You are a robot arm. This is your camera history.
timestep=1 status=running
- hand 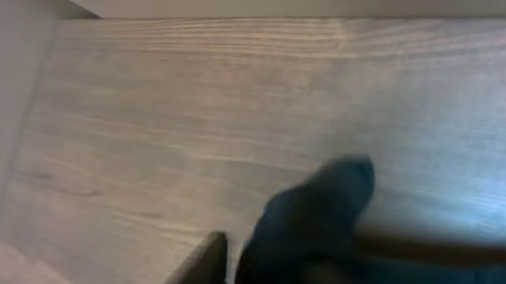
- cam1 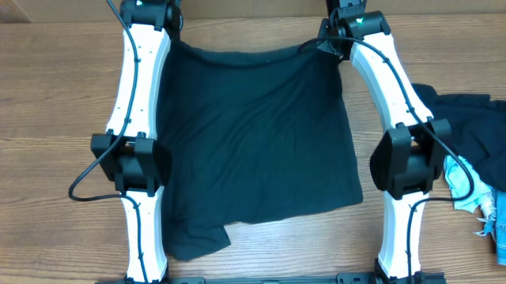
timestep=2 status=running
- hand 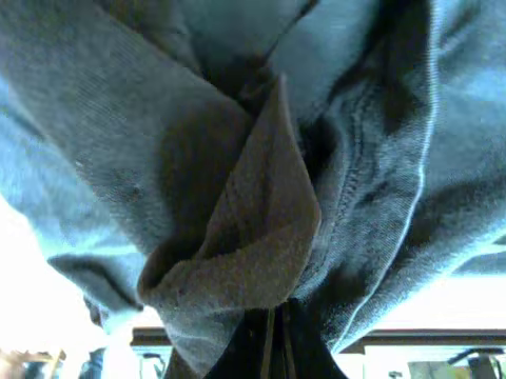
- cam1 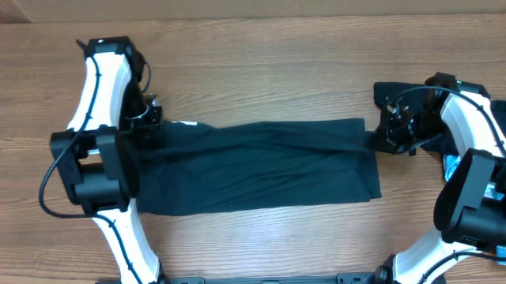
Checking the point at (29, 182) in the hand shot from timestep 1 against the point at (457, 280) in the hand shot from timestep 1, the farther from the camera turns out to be the point at (29, 182) in the hand shot from timestep 1.
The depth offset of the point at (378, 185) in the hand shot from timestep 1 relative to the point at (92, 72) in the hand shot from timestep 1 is -20.2cm.
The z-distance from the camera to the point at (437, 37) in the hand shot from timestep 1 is 27.4cm.
